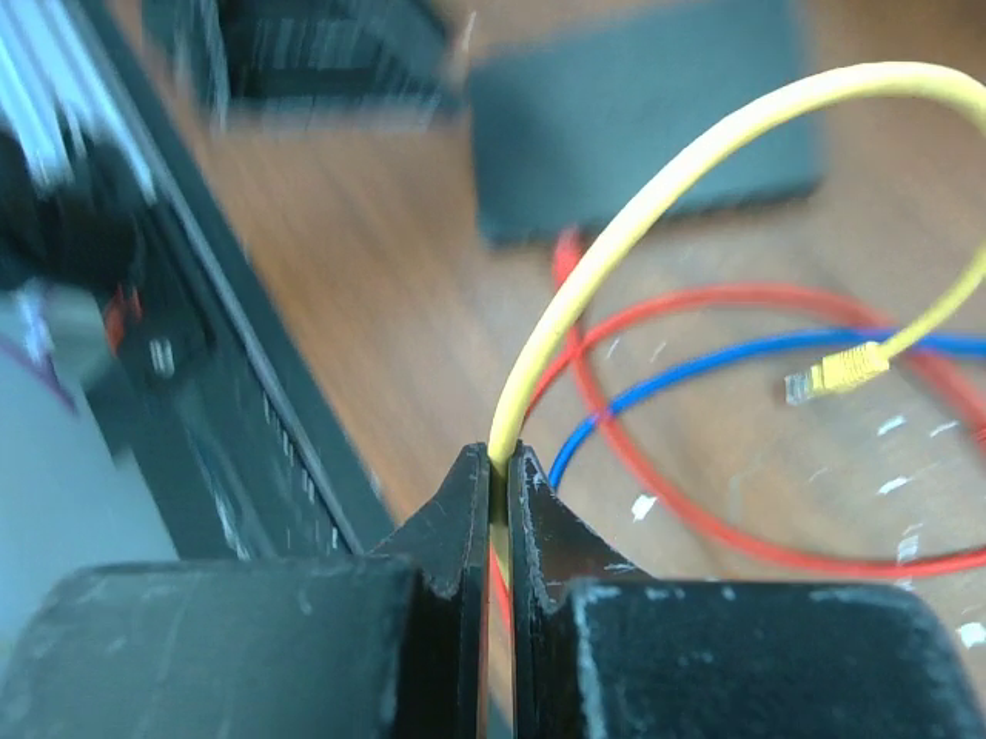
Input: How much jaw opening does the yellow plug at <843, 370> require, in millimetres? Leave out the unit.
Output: 17
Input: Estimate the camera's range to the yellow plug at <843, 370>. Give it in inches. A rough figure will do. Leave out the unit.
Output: 10
